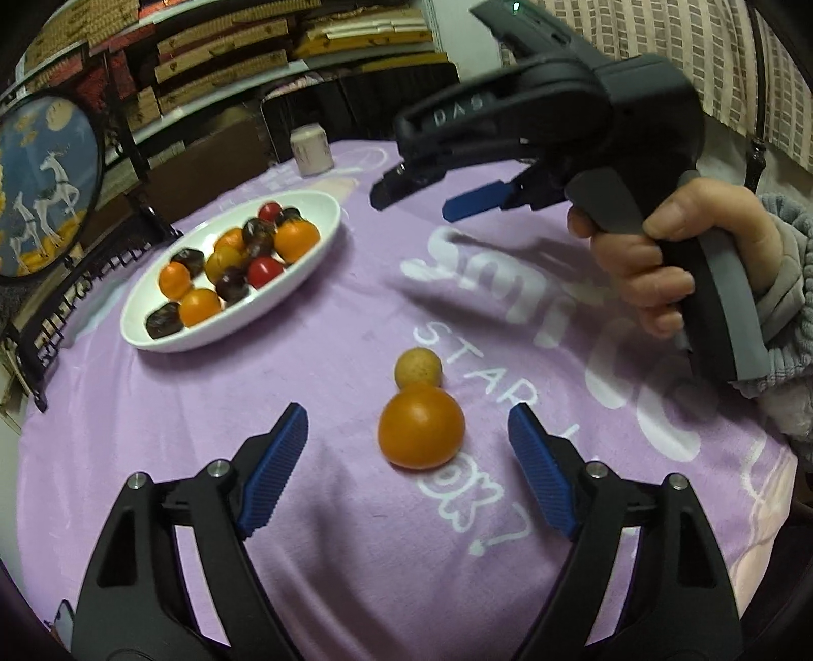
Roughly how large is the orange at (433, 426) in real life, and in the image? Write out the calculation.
Actual span: about 3.5 cm
Opposite edges: (378, 426), (464, 426)
Span in pixels = 464 - 378 = 86 px
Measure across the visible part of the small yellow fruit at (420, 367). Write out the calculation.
Actual span: about 2.3 cm
Opposite edges: (394, 369), (441, 366)
Span in pixels = sqrt((441 - 394)^2 + (369 - 366)^2) = 47 px
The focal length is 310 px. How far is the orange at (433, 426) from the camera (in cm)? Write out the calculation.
Depth = focal length * actual span / span in pixels = 310 * 3.5 / 86 = 12.6 cm
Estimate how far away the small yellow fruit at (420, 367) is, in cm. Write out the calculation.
Depth = focal length * actual span / span in pixels = 310 * 2.3 / 47 = 15.2 cm
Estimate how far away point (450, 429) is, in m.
0.117
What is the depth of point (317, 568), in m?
0.101
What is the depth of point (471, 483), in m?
0.122
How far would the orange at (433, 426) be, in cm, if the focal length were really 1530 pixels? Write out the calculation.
Depth = focal length * actual span / span in pixels = 1530 * 3.5 / 86 = 62.3 cm
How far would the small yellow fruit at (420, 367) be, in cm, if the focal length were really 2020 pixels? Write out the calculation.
Depth = focal length * actual span / span in pixels = 2020 * 2.3 / 47 = 98.9 cm
